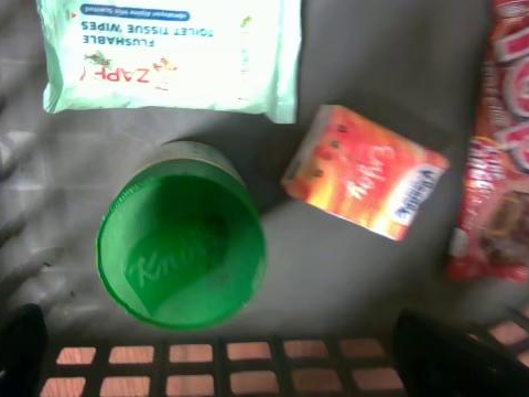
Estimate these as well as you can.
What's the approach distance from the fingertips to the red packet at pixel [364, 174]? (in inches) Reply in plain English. Ignoring sideways offset, the red packet at pixel [364, 174] is ahead of the fingertips along the approach axis by 4.1 in.
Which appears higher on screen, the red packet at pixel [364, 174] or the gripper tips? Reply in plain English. In the image, the red packet at pixel [364, 174] appears higher than the gripper tips.
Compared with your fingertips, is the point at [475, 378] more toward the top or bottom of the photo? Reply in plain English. The point at [475, 378] is nearer the bottom of the photo than the fingertips.
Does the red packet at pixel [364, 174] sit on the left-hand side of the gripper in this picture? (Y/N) N
